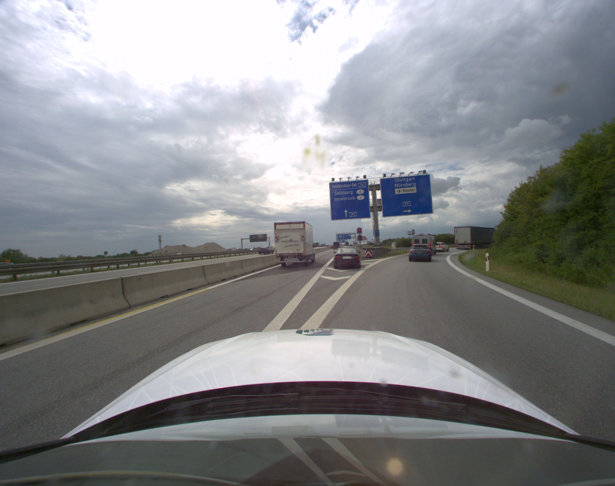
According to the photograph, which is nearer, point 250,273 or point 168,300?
point 168,300

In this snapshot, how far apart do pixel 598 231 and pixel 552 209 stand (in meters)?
3.58

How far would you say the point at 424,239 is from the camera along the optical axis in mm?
28494

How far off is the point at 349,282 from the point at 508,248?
18583 millimetres

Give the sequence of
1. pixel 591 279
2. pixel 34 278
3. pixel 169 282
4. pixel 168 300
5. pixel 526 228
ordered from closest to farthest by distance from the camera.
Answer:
pixel 168 300 → pixel 169 282 → pixel 591 279 → pixel 34 278 → pixel 526 228

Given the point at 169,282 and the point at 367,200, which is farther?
the point at 367,200

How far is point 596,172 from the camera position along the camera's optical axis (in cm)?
974

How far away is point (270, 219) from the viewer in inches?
602

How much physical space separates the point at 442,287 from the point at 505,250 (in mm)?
17143

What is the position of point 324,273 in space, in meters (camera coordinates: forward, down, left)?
(12.32, 1.67, -0.69)

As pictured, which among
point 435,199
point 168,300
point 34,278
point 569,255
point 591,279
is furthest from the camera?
point 435,199

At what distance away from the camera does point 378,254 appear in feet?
84.4

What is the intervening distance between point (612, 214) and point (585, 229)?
2.03m

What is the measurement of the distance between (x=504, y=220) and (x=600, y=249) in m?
24.3

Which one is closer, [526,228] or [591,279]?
[591,279]

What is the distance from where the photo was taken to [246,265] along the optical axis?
1363cm

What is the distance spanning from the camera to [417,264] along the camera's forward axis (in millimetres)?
16052

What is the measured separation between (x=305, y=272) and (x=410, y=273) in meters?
5.40

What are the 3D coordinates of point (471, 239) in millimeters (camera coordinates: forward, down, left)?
(38523, -390, -26779)

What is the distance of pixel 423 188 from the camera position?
32.6 meters

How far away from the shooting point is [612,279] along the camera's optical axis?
7818 mm

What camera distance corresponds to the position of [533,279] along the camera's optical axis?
7.79 meters

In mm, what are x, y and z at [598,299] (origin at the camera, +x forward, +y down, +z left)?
(5215, 1288, -6488)
